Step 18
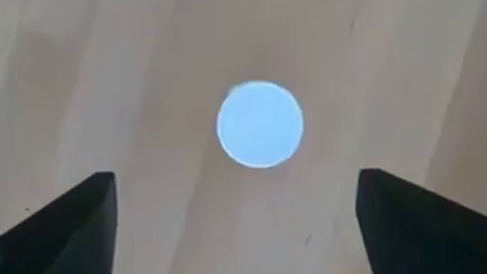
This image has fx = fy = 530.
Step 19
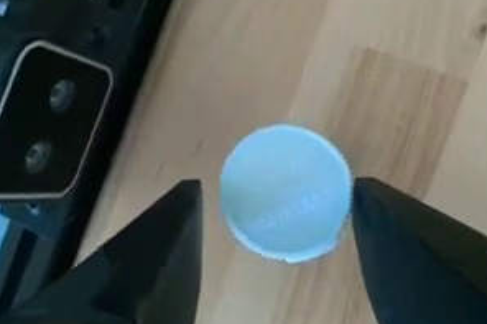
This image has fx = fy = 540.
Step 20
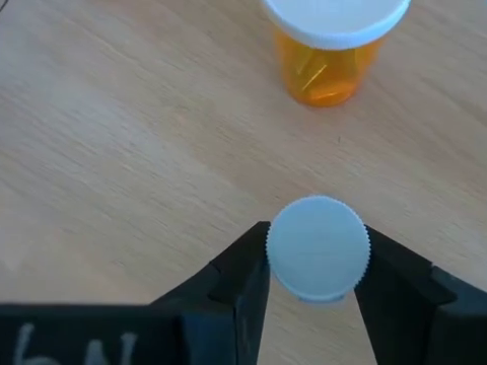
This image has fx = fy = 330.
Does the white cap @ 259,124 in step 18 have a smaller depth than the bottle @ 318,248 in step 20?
no
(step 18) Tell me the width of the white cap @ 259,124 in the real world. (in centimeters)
4.6 cm
